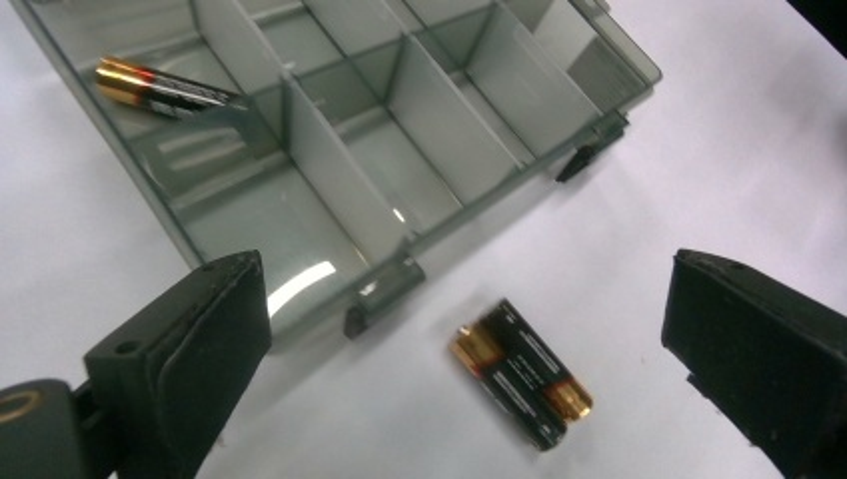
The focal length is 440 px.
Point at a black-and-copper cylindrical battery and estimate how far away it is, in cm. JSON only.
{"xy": [136, 84], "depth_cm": 14.5}
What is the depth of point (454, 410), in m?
0.154
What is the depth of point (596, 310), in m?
0.188
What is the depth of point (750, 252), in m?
0.232
